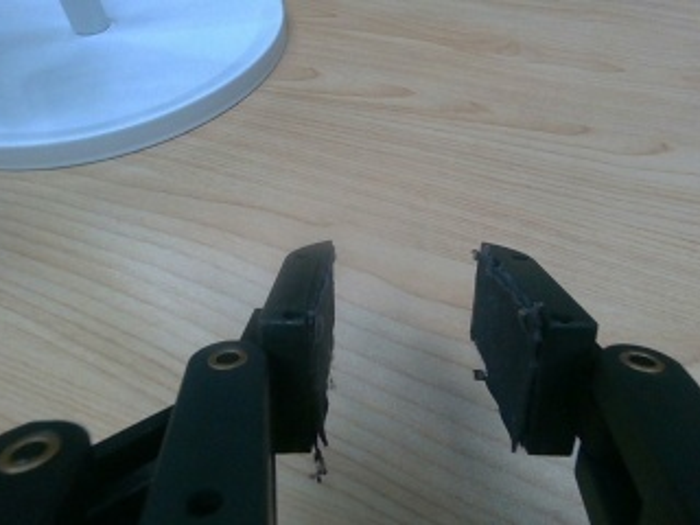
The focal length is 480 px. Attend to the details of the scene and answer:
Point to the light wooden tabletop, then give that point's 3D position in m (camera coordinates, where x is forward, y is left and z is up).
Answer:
[576, 132], at (0.213, -0.103, 0.059)

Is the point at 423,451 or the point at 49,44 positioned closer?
the point at 423,451

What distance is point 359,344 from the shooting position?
0.151m

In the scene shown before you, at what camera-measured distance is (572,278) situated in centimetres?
16.4

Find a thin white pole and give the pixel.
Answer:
(84, 16)

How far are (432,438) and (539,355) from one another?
7.1 centimetres

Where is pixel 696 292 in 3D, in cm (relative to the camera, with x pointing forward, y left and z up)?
(16.0, -11.9, -1.0)

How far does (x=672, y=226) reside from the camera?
178 millimetres

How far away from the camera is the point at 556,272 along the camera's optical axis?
166 mm

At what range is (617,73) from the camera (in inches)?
9.52

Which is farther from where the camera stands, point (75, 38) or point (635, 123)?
point (75, 38)

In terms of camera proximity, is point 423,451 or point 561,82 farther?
point 561,82

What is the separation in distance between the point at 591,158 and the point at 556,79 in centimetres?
6.1

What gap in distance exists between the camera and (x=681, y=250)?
17.1 centimetres

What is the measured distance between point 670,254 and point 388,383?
0.378ft

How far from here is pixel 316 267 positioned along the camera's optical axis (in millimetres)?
93

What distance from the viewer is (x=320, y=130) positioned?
0.219 metres

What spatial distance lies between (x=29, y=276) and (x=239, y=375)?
14.3 centimetres

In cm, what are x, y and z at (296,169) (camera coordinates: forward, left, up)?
(20.3, 2.3, 3.9)
